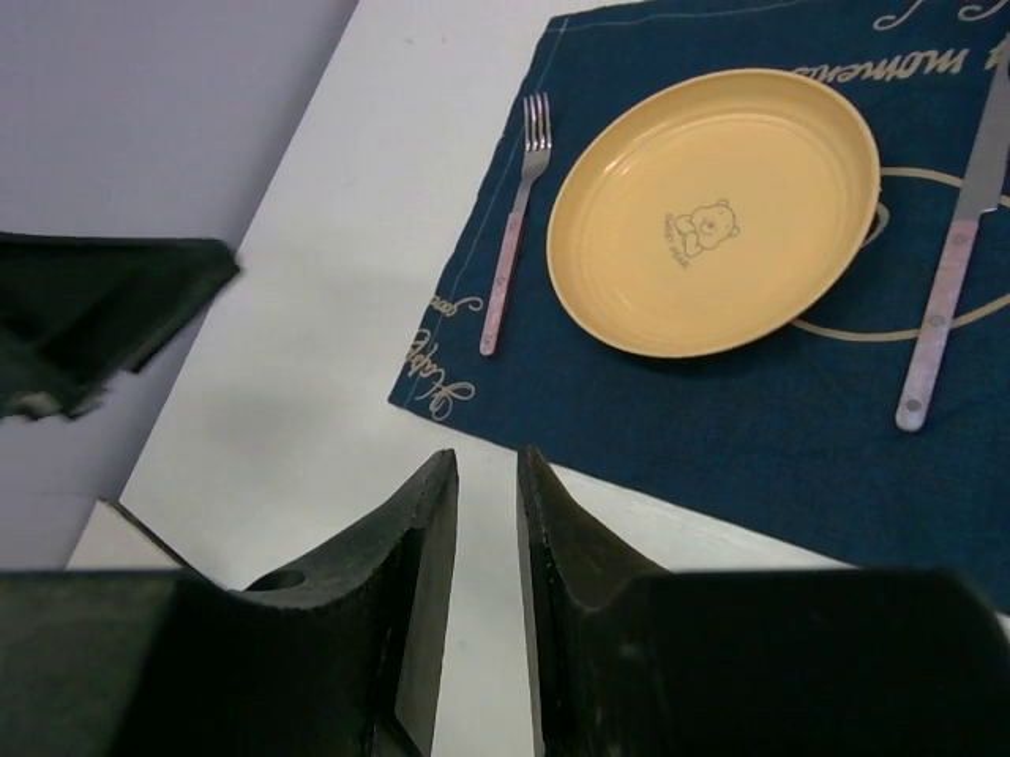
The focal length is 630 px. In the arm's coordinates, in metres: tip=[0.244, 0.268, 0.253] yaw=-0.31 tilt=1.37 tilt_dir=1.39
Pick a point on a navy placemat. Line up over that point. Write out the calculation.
Navy placemat: at (769, 437)
Going straight down, the gripper lands at: (726, 582)
Offset right in the image: about 0.035 m
Offset up in the image: about 0.072 m
Image right, in the arm's axes = (cos(yaw), sin(yaw)) = (cos(-0.31), sin(-0.31)) = (0.952, -0.305)
Image up, in the arm's axes = (-sin(yaw), cos(yaw)) = (0.305, 0.952)
Move = offset right * image right + offset up * image up = 0.035 * (0.952, -0.305) + 0.072 * (0.305, 0.952) = (0.055, 0.058) m
Target = tip + move = (0.244, 0.268) + (0.055, 0.058) = (0.299, 0.326) m
Length of the move = sqrt(0.055^2 + 0.058^2) = 0.080 m
Lined up before moving (within 0.02 m)? 0.080 >= 0.02, so no
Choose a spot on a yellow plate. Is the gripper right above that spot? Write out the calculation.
Yellow plate: at (717, 208)
Going straight down, the gripper lands at: (726, 582)
Offset right in the image: about 0.033 m
Offset up in the image: about 0.223 m
Image right, in the arm's axes = (cos(yaw), sin(yaw)) = (cos(-0.31), sin(-0.31)) = (0.952, -0.305)
Image up, in the arm's axes = (-sin(yaw), cos(yaw)) = (0.305, 0.952)
Move = offset right * image right + offset up * image up = 0.033 * (0.952, -0.305) + 0.223 * (0.305, 0.952) = (0.099, 0.202) m
Target = tip + move = (0.244, 0.268) + (0.099, 0.202) = (0.343, 0.470) m
Length of the move = sqrt(0.099^2 + 0.202^2) = 0.225 m
Lined up (within 0.02 m)? 0.225 >= 0.02, so no
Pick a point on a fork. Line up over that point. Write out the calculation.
Fork: at (534, 103)
Going straight down, the gripper lands at: (726, 582)
Offset right in the image: about -0.086 m
Offset up in the image: about 0.376 m
Image right, in the arm's axes = (cos(yaw), sin(yaw)) = (cos(-0.31), sin(-0.31)) = (0.952, -0.305)
Image up, in the arm's axes = (-sin(yaw), cos(yaw)) = (0.305, 0.952)
Move = offset right * image right + offset up * image up = -0.086 * (0.952, -0.305) + 0.376 * (0.305, 0.952) = (0.033, 0.384) m
Target = tip + move = (0.244, 0.268) + (0.033, 0.384) = (0.277, 0.652) m
Length of the move = sqrt(0.033^2 + 0.384^2) = 0.385 m
Lined up before moving (within 0.02 m)? 0.385 >= 0.02, so no
